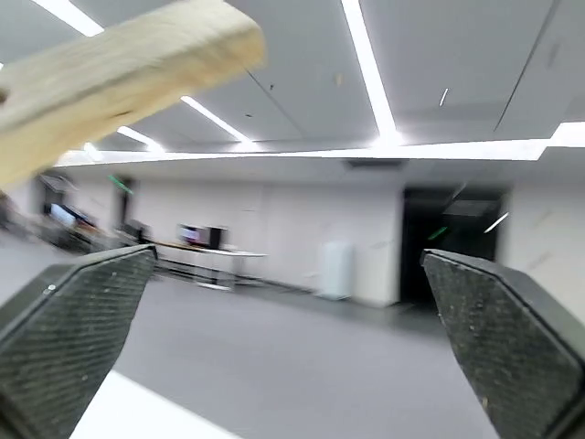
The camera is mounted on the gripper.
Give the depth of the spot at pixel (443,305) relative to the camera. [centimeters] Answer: 8.4 centimeters or so.
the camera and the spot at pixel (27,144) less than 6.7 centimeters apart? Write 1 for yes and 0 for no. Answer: 0
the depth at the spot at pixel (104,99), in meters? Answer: The camera is 0.124 meters from the spot at pixel (104,99).
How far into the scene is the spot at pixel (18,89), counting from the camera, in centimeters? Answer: It's about 12.5 centimeters away.
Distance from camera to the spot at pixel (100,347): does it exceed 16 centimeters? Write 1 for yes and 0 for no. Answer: 0
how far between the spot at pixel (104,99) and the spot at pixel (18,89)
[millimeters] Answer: Approximately 44 millimeters.
